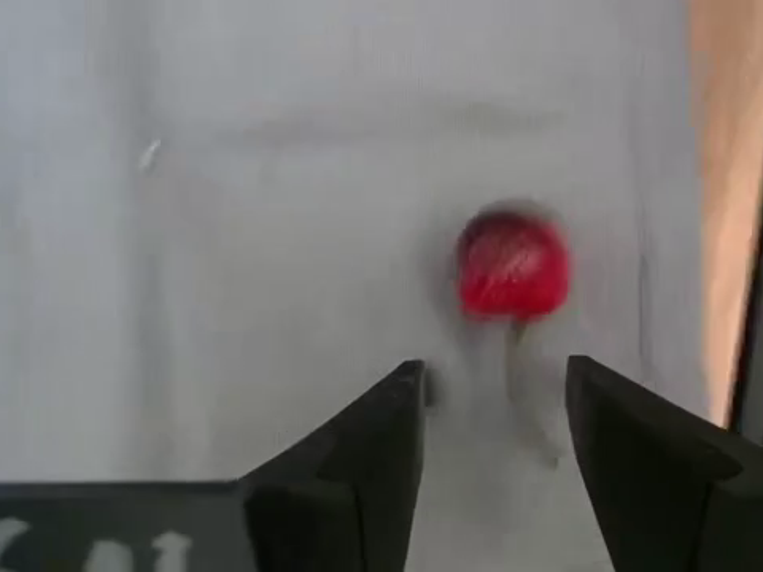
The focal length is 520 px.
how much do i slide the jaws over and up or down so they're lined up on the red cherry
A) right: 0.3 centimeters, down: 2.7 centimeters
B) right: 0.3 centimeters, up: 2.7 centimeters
B

